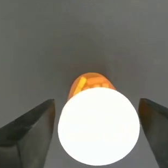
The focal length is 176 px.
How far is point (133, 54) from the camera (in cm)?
15.1
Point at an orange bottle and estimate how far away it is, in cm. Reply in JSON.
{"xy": [99, 119], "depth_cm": 9.5}
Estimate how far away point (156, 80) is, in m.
0.156
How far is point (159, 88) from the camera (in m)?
0.158
